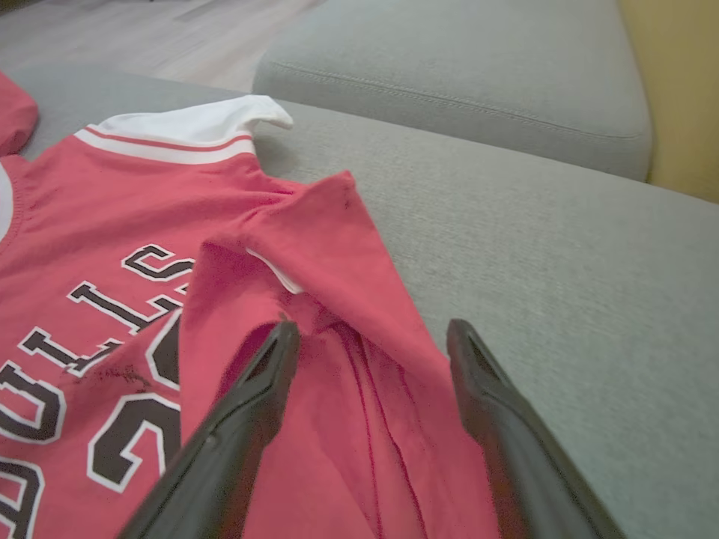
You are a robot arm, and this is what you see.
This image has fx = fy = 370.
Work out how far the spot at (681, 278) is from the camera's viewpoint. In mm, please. Estimated at 230 mm.
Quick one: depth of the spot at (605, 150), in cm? Its depth is about 44.4 cm.
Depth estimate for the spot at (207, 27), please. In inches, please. It's roughly 58.6 in from the lens.
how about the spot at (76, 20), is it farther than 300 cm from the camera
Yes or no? no
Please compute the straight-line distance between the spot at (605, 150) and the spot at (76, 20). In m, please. My estimate is 2.066 m.
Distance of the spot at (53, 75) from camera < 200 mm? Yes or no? no
